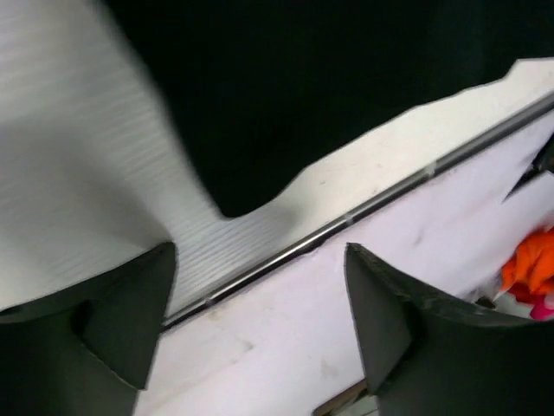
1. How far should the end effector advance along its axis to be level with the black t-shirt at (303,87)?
Around 3.0 cm
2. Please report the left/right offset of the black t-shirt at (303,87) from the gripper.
Right 1.7 cm
